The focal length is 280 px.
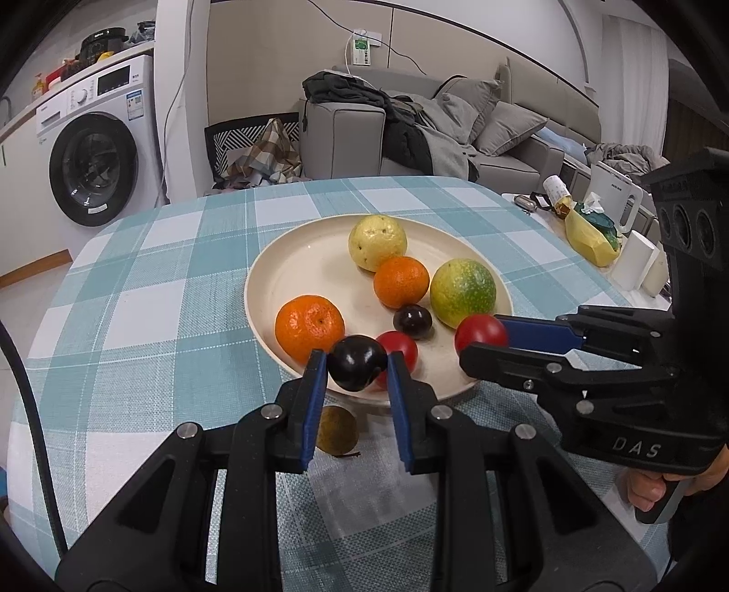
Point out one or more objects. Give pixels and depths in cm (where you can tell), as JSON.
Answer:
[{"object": "small brown fruit", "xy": [336, 430], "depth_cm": 11.8}, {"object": "cream plate", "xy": [314, 269], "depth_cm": 22.2}, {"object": "washing machine", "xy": [99, 150]}, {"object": "counter", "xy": [30, 109]}]

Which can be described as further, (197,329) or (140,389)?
(197,329)

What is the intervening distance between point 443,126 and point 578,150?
53.80 inches

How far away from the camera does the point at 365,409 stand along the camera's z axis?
0.14 m

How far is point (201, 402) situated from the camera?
0.436ft

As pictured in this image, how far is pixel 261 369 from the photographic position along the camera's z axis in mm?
157

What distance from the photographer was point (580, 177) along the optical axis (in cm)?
91.2

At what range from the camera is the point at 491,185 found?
1.17 meters

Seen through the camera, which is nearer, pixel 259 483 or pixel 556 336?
pixel 259 483

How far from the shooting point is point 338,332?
145 mm

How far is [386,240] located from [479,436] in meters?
0.16

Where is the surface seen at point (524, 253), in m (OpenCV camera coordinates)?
(0.205, -0.042, 0.298)

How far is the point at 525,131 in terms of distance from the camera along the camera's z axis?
3.921ft

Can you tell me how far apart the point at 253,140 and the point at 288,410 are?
5.493 feet

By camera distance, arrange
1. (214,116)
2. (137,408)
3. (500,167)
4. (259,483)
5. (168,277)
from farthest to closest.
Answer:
(214,116) > (500,167) > (168,277) > (137,408) > (259,483)

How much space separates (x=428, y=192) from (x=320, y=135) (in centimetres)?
74.9

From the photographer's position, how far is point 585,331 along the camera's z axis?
116mm

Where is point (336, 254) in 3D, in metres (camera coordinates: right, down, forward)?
(-0.017, -0.029, 0.241)
